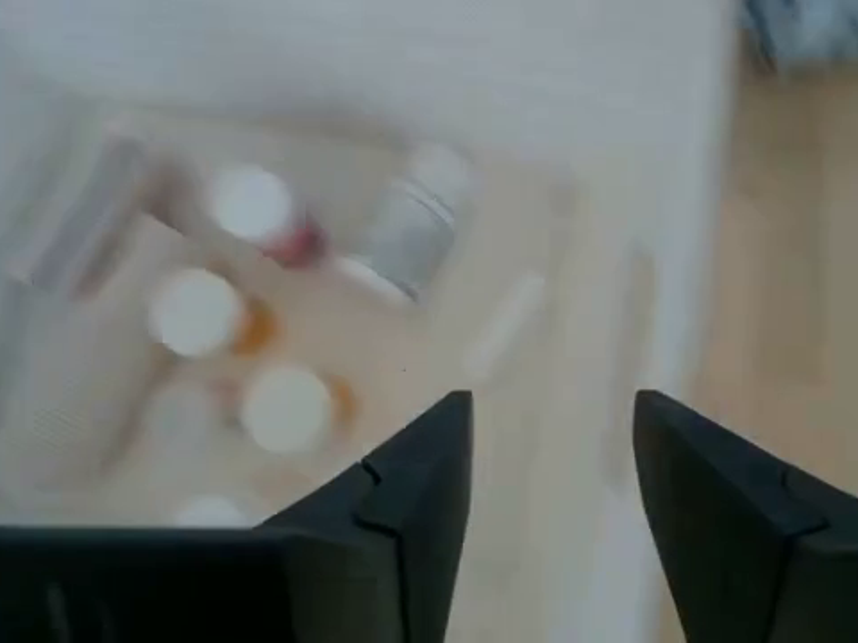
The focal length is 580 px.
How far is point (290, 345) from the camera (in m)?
0.368
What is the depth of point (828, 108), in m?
0.407
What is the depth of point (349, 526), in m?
0.063
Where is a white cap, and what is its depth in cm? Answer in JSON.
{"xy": [195, 302], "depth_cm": 32.0}
